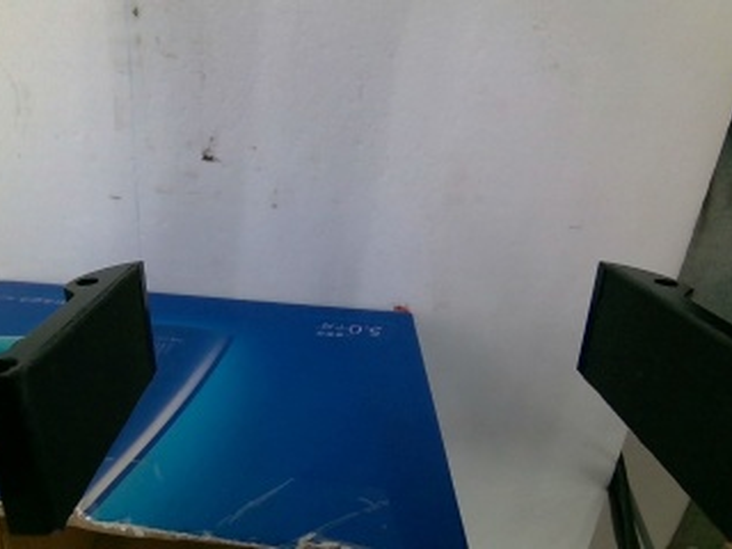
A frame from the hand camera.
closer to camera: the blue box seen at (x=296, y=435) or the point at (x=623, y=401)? the point at (x=623, y=401)
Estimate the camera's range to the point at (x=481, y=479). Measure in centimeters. approx. 33.4 cm
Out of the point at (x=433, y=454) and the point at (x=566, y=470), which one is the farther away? the point at (x=566, y=470)
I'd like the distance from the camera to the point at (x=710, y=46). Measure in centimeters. approx. 25.0 cm
